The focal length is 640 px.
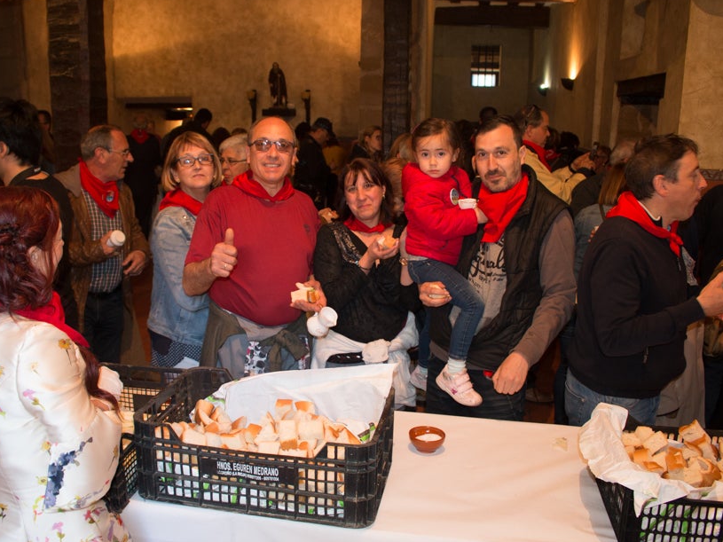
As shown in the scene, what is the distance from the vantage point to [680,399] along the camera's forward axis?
2.68 m

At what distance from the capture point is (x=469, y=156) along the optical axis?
521cm

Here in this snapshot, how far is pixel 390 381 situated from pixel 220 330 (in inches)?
37.4

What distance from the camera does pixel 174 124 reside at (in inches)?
570

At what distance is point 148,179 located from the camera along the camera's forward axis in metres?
8.48

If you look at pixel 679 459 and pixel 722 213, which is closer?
pixel 679 459

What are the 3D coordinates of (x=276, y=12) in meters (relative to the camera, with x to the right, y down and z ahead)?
(-1.78, -5.37, 13.29)

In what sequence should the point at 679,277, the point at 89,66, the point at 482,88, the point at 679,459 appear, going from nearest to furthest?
1. the point at 679,459
2. the point at 679,277
3. the point at 89,66
4. the point at 482,88

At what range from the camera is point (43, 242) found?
133 centimetres

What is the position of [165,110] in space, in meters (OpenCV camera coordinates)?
(-4.34, -3.56, 14.03)

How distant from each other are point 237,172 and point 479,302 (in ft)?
5.83

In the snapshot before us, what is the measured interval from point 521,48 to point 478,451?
20.8 metres

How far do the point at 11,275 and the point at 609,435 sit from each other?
1.47m

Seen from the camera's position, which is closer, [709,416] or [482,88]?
[709,416]

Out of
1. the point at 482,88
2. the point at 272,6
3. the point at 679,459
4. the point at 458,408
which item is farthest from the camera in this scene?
the point at 482,88

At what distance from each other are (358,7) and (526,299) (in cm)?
1206

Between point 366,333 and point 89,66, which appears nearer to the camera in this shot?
point 366,333

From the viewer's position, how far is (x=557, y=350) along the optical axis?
17.8ft

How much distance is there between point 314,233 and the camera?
280cm

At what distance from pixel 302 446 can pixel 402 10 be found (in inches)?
217

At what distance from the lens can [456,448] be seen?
195 centimetres

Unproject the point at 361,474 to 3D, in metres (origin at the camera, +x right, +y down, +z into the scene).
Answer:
(0.00, 0.48, 1.52)

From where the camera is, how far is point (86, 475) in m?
1.32
